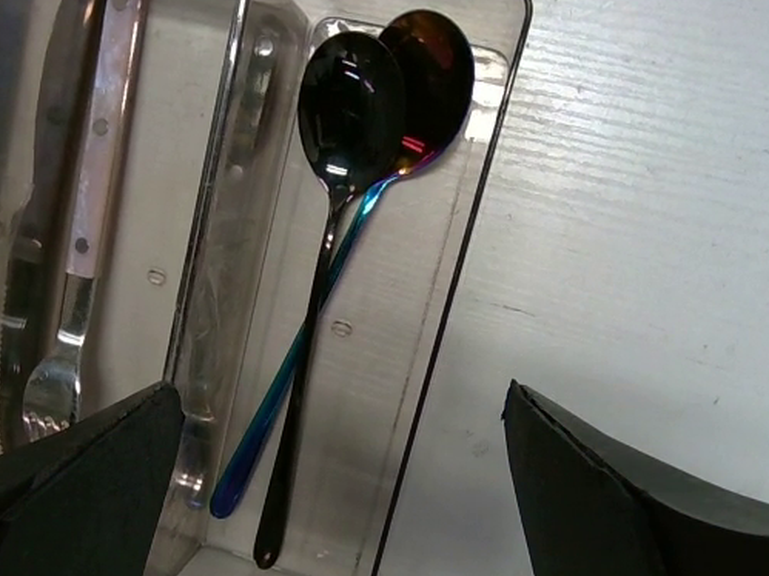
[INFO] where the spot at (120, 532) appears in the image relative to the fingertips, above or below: below
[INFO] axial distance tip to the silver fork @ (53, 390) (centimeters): 5.4
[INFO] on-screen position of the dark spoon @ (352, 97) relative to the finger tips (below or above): above
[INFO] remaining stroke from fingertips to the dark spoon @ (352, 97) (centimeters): 9.9
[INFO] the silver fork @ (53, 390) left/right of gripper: left
